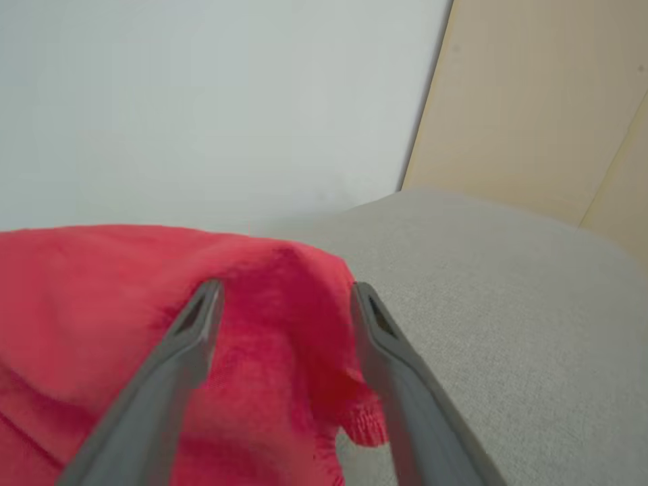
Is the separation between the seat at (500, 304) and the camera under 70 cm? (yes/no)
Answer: yes
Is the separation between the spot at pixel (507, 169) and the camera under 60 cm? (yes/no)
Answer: no
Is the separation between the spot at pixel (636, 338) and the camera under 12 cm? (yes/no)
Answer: no
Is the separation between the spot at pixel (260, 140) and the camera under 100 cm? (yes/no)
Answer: yes
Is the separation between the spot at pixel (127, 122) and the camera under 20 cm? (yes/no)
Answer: no
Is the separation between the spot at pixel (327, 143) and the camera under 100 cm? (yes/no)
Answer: yes
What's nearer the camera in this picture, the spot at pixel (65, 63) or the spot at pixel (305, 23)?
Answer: the spot at pixel (65, 63)
